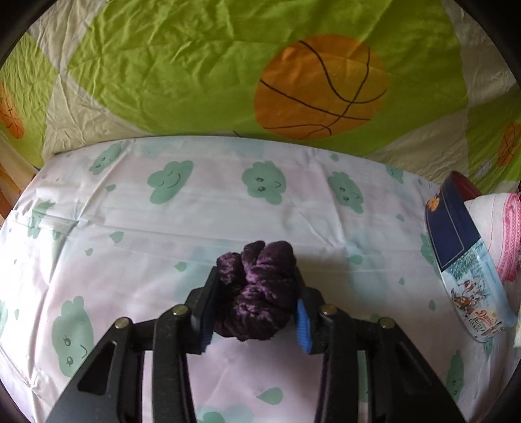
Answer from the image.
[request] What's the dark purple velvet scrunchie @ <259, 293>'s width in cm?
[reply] 4.1 centimetres.
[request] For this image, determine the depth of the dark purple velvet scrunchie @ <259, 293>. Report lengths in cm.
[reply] 9.1 centimetres.
